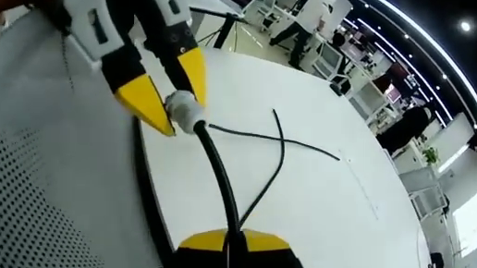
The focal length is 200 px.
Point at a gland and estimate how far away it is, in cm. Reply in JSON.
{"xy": [185, 111], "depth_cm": 11.9}
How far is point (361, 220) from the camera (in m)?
0.433
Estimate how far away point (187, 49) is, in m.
0.121
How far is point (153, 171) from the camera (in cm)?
27.2
